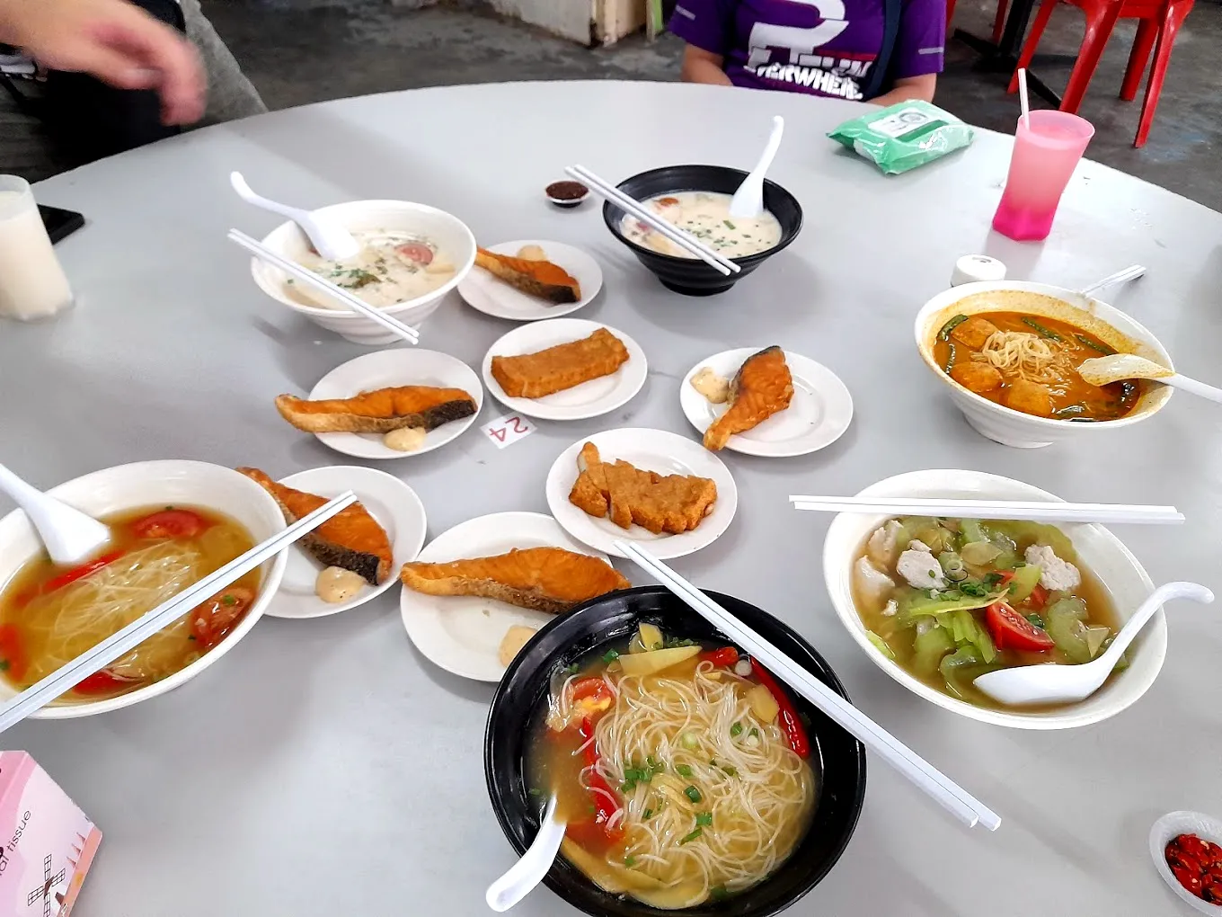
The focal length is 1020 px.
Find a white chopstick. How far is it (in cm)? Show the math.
Location: (1002, 510)
Endpoints: (790, 499), (1182, 517)
Size in pixels = sqrt((1182 - 790)**2 + (517 - 499)**2) = 392 px
Physical size ~ 25.8 cm
Distance = focal length * physical size / size in pixels = 1020 * 25.8 / 392 = 67.1 cm
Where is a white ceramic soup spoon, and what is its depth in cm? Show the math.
Location: (1084, 674)
Endpoints: (1004, 703), (1208, 591)
Size in pixels = sqrt((1208 - 1004)**2 + (703 - 591)**2) = 233 px
Physical size ~ 13.6 cm
Distance = focal length * physical size / size in pixels = 1020 * 13.6 / 233 = 59.5 cm
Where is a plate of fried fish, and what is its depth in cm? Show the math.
Location: (498, 588)
Endpoints: (404, 625), (595, 552)
Size in pixels = sqrt((595 - 404)**2 + (625 - 552)**2) = 204 px
Physical size ~ 13.9 cm
Distance = focal length * physical size / size in pixels = 1020 * 13.9 / 204 = 69.5 cm
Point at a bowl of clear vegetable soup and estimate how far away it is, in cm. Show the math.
Location: (987, 598)
Endpoints: (824, 549), (1164, 652)
Size in pixels = sqrt((1164 - 824)**2 + (652 - 549)**2) = 355 px
Physical size ~ 22.8 cm
Distance = focal length * physical size / size in pixels = 1020 * 22.8 / 355 = 65.5 cm
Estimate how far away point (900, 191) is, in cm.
116.0
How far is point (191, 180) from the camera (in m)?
1.16
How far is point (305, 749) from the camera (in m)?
0.63
